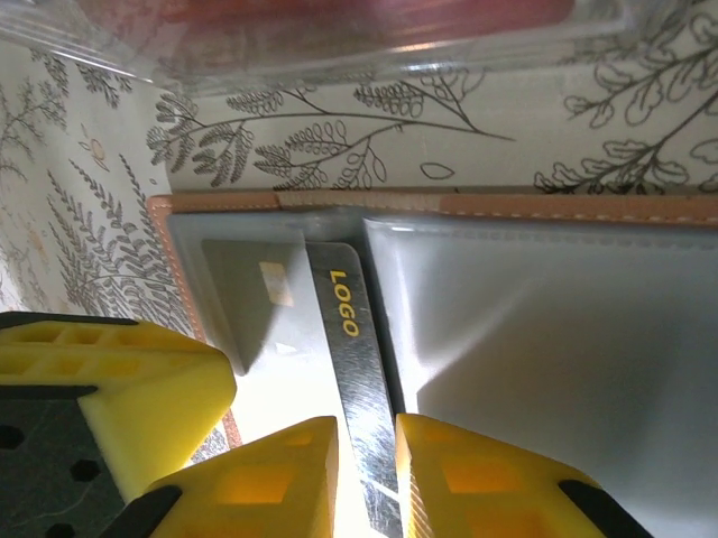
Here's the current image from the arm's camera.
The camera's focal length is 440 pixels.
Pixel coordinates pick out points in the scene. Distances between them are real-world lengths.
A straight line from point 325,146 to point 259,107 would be 0.020 m long.
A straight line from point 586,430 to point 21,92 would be 0.225 m long.
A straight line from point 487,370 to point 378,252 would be 0.033 m long.
